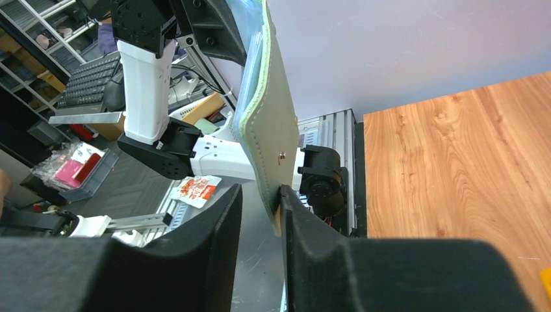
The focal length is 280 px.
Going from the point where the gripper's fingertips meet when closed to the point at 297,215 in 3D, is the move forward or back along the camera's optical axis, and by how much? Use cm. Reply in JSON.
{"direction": "back", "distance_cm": 5.0}

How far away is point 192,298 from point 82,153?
374.7cm

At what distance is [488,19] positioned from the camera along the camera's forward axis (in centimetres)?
54.4

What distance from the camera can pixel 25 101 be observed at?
11.989ft

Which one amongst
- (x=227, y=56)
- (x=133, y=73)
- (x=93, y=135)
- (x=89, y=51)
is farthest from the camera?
(x=93, y=135)

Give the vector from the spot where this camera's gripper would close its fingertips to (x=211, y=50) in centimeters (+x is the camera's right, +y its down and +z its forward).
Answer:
(-4.5, -10.5, 8.0)

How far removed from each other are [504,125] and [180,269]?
0.66 meters

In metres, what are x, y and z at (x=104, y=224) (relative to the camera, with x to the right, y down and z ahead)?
(-0.520, 0.217, 0.859)

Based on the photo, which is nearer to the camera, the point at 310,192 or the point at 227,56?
the point at 227,56

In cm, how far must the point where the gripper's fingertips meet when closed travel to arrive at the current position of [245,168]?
33.7

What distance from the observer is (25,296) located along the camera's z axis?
0.098 feet

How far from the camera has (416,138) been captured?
23.44 inches

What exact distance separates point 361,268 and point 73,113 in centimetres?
79.4

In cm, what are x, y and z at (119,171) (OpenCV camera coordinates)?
(-175.3, 19.1, 317.2)

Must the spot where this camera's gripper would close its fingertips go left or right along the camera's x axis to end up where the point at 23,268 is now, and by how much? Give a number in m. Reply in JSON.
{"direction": "left", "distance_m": 0.023}

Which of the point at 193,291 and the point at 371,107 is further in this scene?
the point at 371,107

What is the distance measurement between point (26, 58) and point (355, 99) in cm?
446.6

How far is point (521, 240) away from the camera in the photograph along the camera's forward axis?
39.0 cm

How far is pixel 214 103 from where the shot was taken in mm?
908

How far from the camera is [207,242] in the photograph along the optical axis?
75mm

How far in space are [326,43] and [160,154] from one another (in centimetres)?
43.8

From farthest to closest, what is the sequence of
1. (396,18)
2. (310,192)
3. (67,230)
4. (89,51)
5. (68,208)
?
(89,51), (68,208), (67,230), (396,18), (310,192)

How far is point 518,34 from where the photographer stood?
0.55 m

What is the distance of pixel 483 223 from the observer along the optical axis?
425 millimetres

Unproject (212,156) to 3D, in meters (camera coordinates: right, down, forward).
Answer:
(-0.102, 0.003, 0.476)

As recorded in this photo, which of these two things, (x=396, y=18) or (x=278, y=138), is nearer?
(x=278, y=138)

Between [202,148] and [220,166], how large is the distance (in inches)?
1.76
